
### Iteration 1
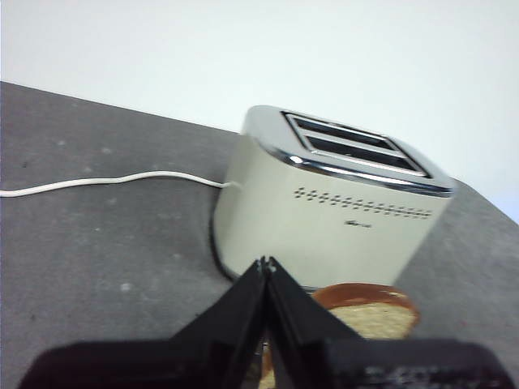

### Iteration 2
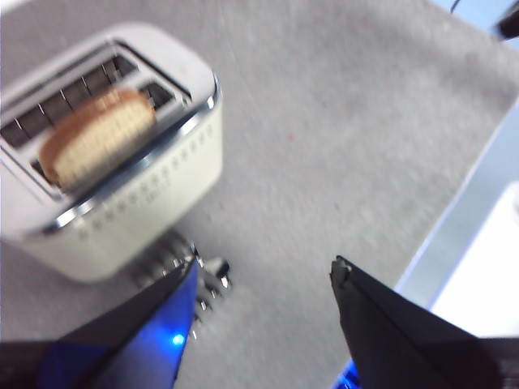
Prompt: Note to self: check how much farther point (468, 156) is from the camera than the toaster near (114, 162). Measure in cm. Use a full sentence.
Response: The front-to-back separation from the toaster near (114, 162) back to point (468, 156) is 25.9 centimetres.

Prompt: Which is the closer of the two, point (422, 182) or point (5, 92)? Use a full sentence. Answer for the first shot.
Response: Of point (422, 182) and point (5, 92), the camera is closer to point (422, 182).

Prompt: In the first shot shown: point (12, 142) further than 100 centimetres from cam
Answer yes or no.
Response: No.

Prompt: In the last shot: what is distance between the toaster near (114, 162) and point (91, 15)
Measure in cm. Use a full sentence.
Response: A straight line from the toaster near (114, 162) to point (91, 15) would be 44.3 centimetres long.

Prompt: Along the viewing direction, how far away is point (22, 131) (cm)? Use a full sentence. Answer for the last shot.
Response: Point (22, 131) sits 34.8 centimetres from the camera.

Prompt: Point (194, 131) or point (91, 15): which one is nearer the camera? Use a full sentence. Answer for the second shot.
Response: Looking at point (194, 131) and point (91, 15), the camera sits closer to point (194, 131).

